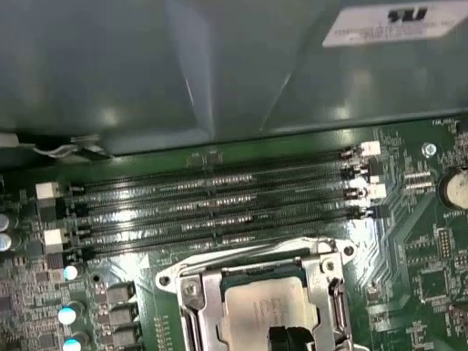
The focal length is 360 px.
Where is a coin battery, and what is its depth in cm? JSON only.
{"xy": [459, 187], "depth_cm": 18.9}
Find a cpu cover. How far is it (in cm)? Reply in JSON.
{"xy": [326, 296], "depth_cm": 18.0}
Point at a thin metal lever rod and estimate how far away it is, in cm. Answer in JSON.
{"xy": [249, 252], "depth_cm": 18.0}
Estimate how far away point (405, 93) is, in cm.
13.6
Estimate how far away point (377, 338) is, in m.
0.19
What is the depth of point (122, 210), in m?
0.17
